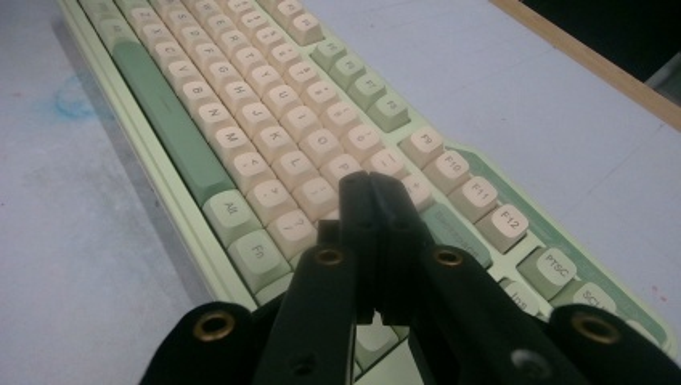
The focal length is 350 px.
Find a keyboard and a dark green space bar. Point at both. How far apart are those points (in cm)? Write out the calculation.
Keyboard: pixel (259, 113), depth ≈ 18.1 cm
Dark green space bar: pixel (204, 175), depth ≈ 15.6 cm
Gap in the image plane ≈ 3.9 cm
Depth gap = 18.1 − 15.6 = 2.5 cm
Straight-line distance = √(gap in the image plane² + depth gap²) = √(3.9² + 2.5²) = 4.6 cm
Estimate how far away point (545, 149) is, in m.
0.26
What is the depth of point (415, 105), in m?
0.26
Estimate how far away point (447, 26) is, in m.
0.34
